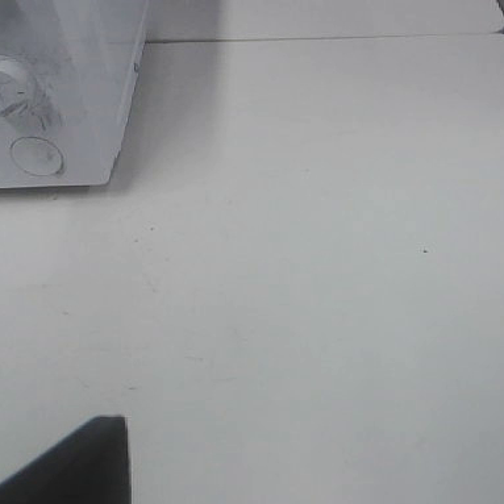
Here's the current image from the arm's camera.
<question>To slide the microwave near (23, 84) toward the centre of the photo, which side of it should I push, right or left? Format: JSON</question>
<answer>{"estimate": "left"}</answer>
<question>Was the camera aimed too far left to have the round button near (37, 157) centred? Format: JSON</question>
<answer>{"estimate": "no"}</answer>
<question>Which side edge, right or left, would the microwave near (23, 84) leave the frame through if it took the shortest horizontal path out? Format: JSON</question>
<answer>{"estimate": "left"}</answer>
